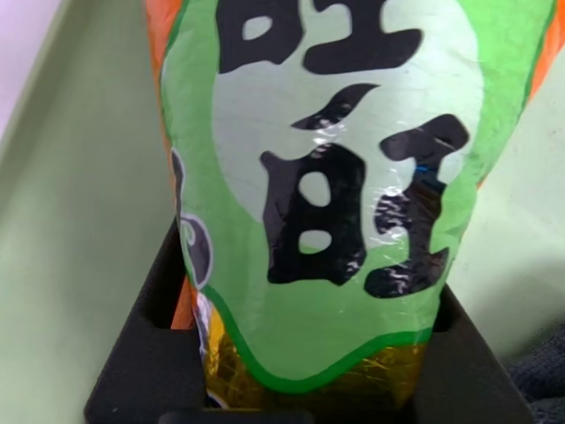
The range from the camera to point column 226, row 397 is 2.7 inches.
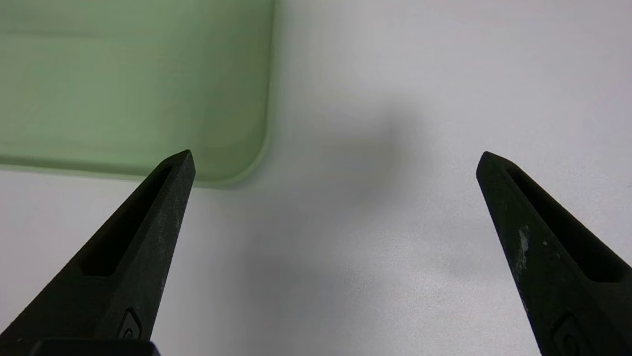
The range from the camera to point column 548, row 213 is 3.6 inches.
